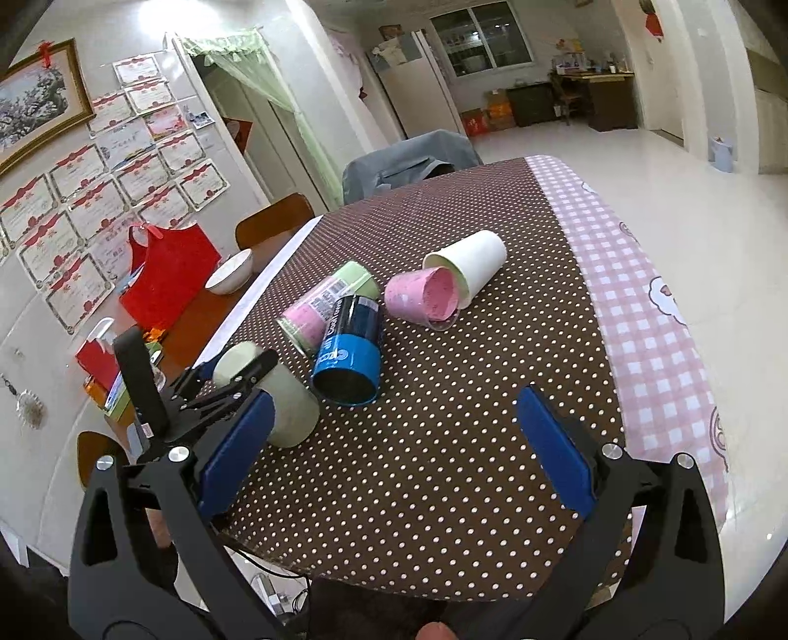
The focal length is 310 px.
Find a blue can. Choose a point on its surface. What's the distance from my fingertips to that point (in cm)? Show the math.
Where the fingertips would meet: at (397, 389), depth ≈ 12.9 cm
Blue can: at (351, 352), depth ≈ 28.0 cm
Ahead = object depth − fingertip depth = 28.0 − 12.9 = 15.1 cm
Right of the fingertips ≈ -4.2 cm
Down from the fingertips ≈ 0.7 cm
Total distance = √(ahead² + right² + down²) = √(15.1² + (-4.2)² + 0.7²) = 15.7 cm
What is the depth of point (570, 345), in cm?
24.7
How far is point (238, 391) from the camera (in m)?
0.236
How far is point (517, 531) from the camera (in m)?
0.154
